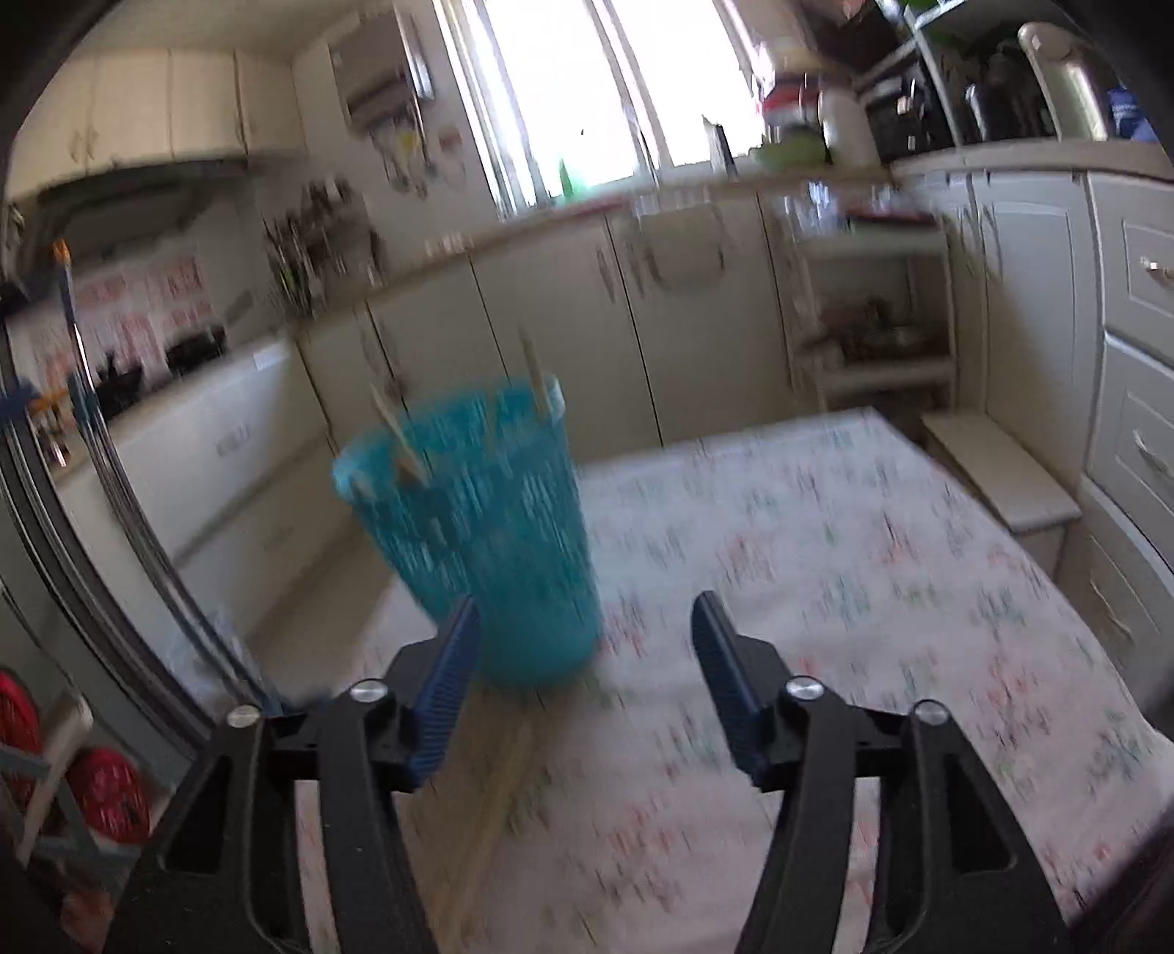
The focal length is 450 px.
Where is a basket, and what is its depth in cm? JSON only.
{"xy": [478, 529], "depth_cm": 19.5}
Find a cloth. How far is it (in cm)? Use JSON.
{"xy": [844, 588], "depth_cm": 25.2}
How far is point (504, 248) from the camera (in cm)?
101.0
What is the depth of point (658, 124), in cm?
121.8
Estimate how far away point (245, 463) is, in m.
1.018
